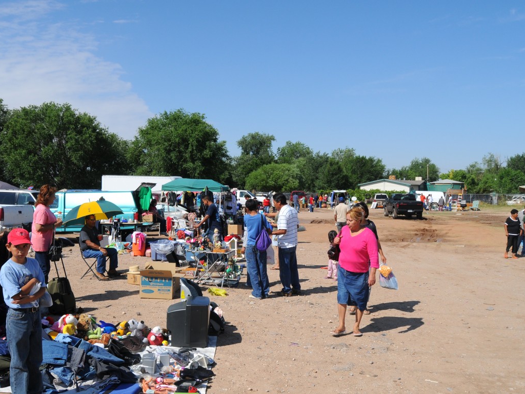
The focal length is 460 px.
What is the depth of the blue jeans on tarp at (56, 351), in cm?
485.5
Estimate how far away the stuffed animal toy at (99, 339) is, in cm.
557.0
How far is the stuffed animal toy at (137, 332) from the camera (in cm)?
601.0
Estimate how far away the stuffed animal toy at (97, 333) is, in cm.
589.1
